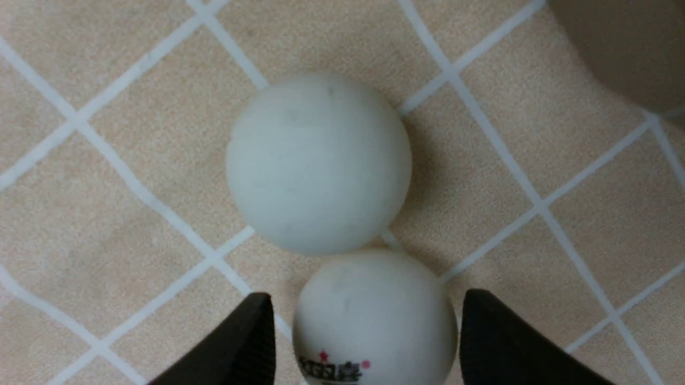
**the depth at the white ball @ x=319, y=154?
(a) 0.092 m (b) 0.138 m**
(a)

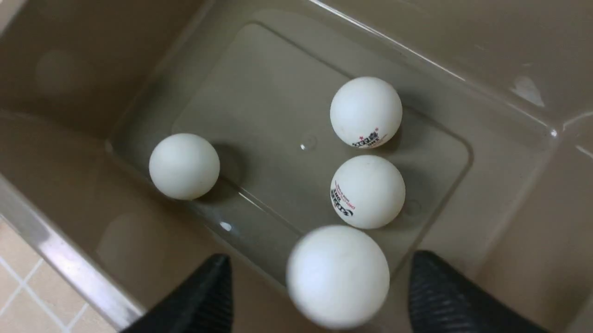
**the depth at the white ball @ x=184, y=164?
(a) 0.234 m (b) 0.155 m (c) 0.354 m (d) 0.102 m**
(a)

